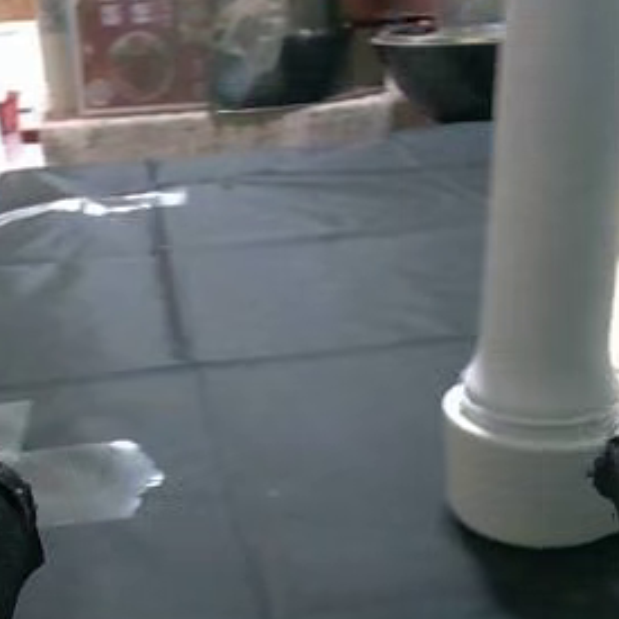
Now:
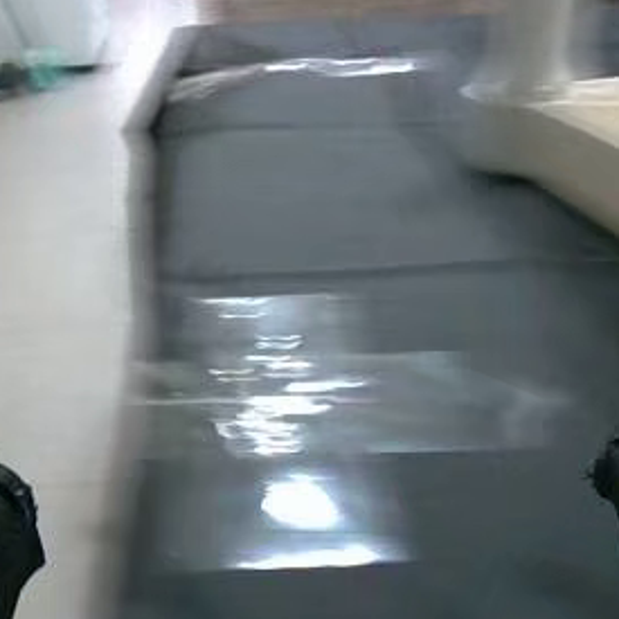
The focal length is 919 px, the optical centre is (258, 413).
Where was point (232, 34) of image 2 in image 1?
[43, 177]
